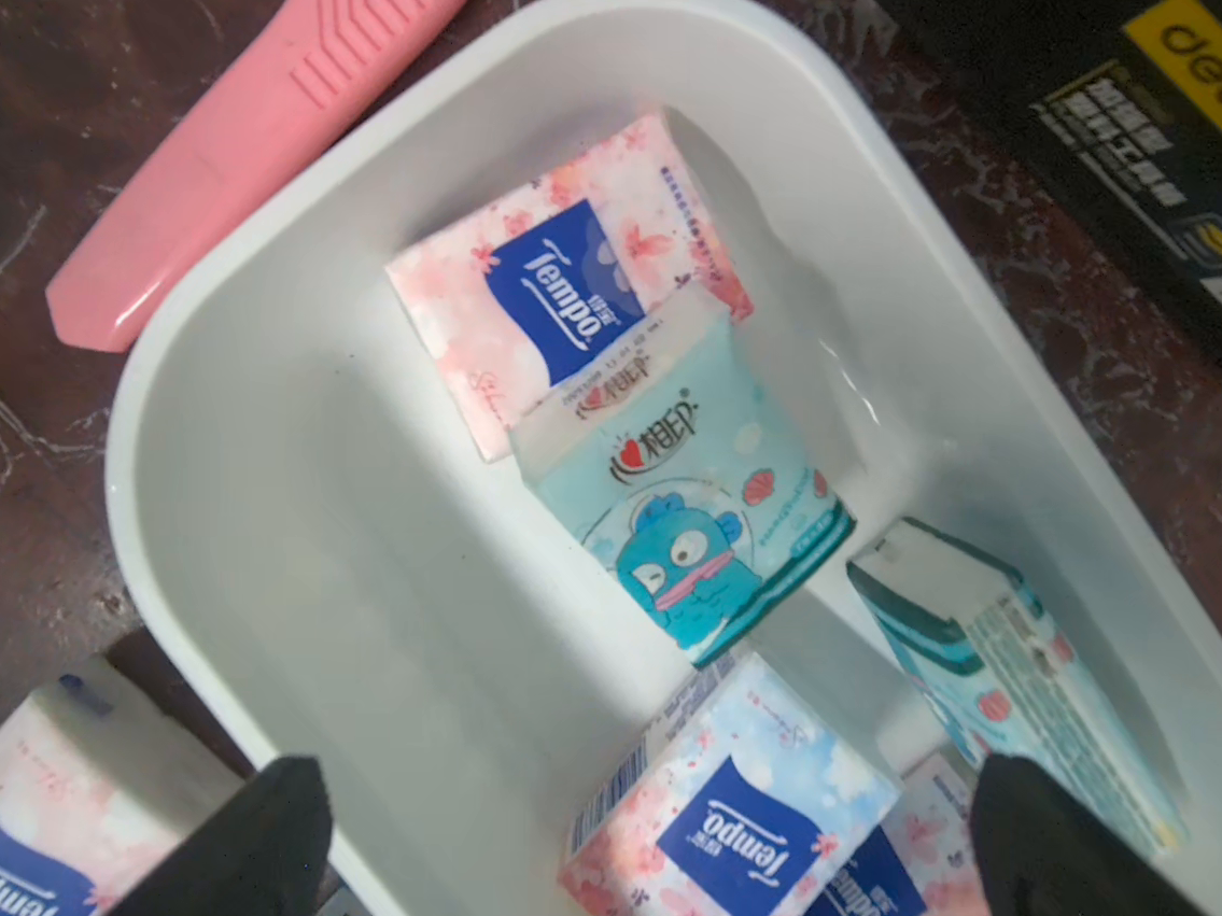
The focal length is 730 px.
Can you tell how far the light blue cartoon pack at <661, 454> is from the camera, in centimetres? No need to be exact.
15cm.
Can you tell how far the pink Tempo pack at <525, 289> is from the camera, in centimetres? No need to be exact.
17cm.
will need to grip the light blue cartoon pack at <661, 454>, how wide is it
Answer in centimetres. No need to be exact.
5cm.
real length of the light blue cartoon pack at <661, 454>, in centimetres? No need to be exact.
7cm.
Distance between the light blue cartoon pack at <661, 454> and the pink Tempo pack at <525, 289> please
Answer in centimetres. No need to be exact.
5cm.
